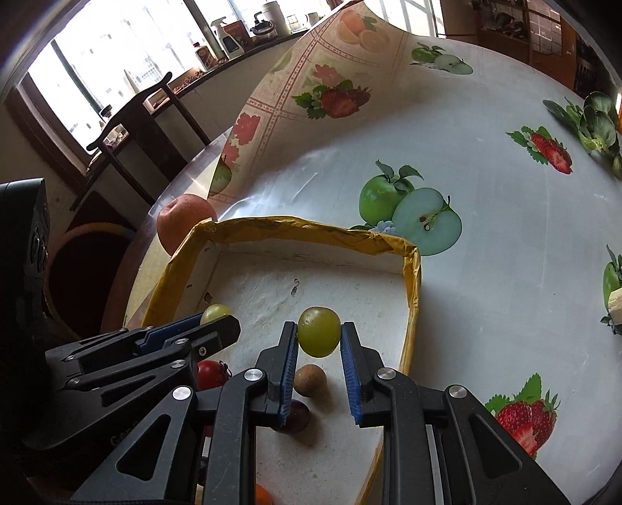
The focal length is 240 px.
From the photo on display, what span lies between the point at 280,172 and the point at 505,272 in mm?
238

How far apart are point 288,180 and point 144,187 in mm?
952

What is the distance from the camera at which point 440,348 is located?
0.135 meters

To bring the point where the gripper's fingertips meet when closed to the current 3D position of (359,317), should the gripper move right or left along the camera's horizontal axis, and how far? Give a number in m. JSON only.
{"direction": "right", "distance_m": 0.028}

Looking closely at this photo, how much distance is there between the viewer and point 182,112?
0.729 meters

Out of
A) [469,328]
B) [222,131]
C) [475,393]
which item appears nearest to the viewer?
[475,393]

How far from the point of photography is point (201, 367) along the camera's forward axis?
0.147 meters

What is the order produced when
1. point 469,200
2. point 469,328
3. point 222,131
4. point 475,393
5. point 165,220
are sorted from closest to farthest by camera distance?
point 475,393 < point 469,328 < point 469,200 < point 165,220 < point 222,131

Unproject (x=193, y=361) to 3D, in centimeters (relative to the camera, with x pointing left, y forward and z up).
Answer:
(6.0, 9.8, -4.5)

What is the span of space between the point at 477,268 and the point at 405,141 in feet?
0.446

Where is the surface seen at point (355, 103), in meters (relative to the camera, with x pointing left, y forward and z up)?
(-0.045, 0.231, 0.193)

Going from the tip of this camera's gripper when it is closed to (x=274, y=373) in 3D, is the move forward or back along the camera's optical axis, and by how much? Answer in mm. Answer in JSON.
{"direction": "back", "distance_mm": 49}

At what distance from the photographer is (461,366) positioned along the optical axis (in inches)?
4.92

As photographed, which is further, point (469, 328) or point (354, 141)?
point (354, 141)

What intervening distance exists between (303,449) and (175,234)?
215 mm

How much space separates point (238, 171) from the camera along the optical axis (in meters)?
0.261

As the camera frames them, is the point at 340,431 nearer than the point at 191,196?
Yes

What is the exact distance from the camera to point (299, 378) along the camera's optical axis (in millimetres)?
134

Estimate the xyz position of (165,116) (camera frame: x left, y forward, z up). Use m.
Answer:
(0.639, 0.703, 0.635)

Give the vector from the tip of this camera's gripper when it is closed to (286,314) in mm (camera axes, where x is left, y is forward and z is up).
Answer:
(24, 48, 1)

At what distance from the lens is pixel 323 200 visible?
0.215m

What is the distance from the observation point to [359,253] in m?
0.163

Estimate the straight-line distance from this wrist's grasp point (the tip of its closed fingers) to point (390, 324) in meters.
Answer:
0.052

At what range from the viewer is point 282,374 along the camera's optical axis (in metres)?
0.080

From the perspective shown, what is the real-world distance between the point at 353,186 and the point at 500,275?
0.480 ft

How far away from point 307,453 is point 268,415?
0.310 ft
